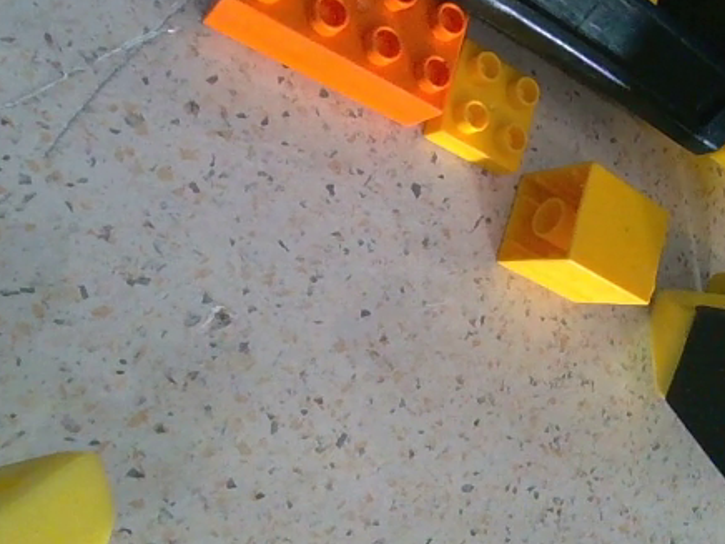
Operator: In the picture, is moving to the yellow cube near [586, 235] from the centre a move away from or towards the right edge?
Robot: towards
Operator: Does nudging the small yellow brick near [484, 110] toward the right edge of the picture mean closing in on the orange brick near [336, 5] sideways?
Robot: no
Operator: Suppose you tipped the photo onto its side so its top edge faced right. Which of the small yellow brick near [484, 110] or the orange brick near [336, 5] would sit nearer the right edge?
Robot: the orange brick
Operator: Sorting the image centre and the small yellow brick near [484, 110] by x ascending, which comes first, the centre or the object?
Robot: the centre
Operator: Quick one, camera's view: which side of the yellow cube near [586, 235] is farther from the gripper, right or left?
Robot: right
